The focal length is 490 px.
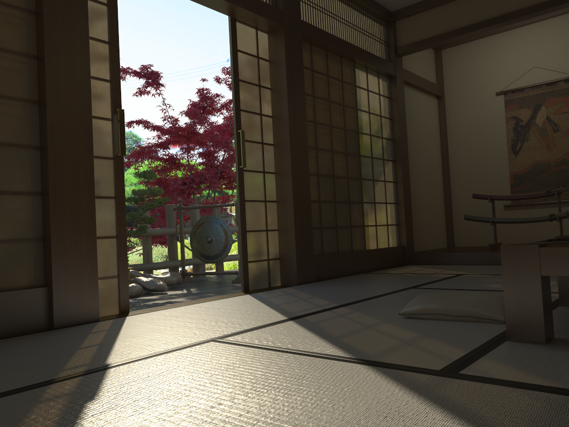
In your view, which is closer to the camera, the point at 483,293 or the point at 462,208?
the point at 483,293

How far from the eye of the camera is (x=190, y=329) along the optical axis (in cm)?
237

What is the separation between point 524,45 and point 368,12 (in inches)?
85.7

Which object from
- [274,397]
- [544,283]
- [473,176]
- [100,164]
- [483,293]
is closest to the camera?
[274,397]

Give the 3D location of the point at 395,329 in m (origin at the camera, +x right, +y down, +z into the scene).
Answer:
(0.48, 0.50, 2.11)

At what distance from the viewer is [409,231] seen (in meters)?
5.80

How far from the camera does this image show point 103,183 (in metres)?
3.08

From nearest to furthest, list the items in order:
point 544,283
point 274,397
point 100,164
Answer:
1. point 274,397
2. point 544,283
3. point 100,164

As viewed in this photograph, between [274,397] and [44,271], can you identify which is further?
[44,271]

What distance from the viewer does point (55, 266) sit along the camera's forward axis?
2.62 metres

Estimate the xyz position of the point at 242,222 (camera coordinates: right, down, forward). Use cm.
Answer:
(-34, 7, 398)

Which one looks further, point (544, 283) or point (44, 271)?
point (44, 271)

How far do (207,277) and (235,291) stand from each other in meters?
2.01

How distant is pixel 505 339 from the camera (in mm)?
1834

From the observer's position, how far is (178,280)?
18.2ft

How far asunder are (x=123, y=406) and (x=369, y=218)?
4.24 metres

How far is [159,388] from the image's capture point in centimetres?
145

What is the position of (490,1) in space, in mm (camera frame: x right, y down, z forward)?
(2167, -2226, 5174)

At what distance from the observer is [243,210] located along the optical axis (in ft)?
13.1

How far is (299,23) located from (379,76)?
5.20ft

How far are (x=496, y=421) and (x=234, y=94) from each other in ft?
11.0

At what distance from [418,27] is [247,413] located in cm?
546

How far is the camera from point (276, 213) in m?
4.32
